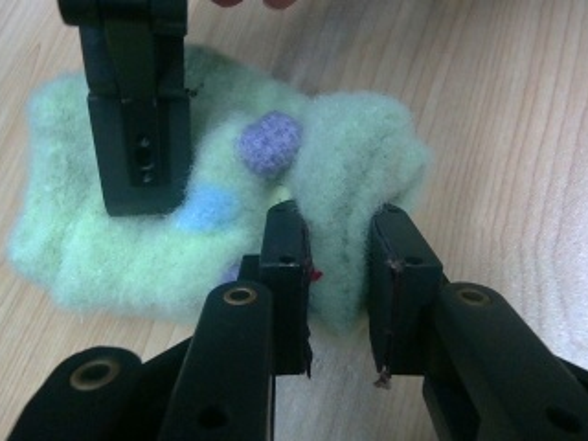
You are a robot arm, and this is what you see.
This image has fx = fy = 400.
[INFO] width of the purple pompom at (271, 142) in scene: 0.6 inches
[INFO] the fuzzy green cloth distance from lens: 4.2 inches
